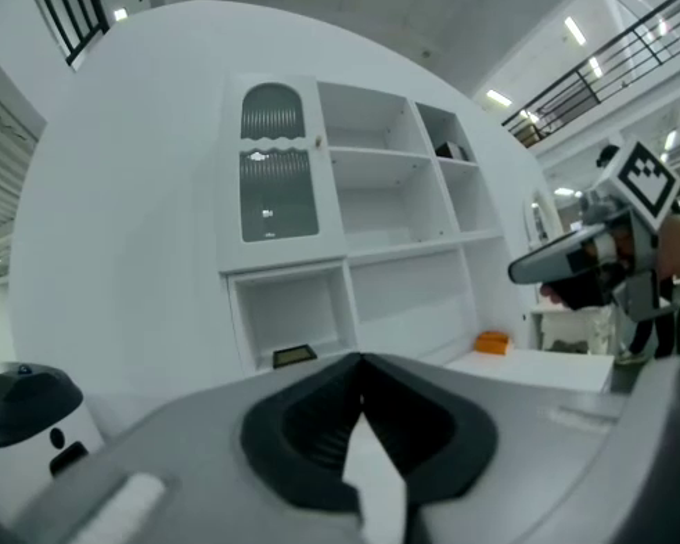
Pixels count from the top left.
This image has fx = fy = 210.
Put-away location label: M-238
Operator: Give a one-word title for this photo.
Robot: Cabinet
Operator: Is pixel 295,262 nearer than 1200 mm to the camera or not? Answer yes or no.
Robot: Yes.
Operator: Which has the larger distance to the camera, pixel 525,280 or the shelf at 373,209?
Robot: The shelf at 373,209.
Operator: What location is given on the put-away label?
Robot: M-238
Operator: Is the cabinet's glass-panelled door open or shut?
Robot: The glass-panelled door is shut.
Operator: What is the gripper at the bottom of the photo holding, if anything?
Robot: The gripper doesn't appear to be holding anything.
